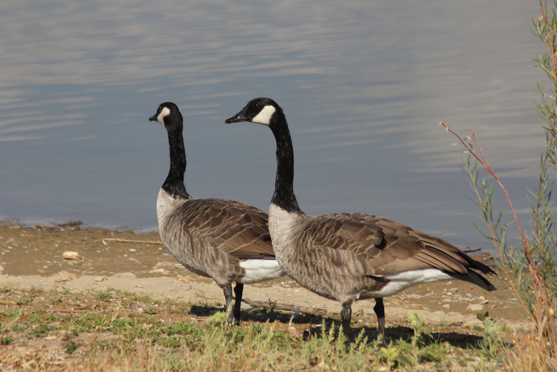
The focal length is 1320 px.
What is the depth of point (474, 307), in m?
15.641
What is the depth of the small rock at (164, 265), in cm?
1982.8
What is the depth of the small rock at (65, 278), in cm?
1782.8
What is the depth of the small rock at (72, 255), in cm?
1984.4
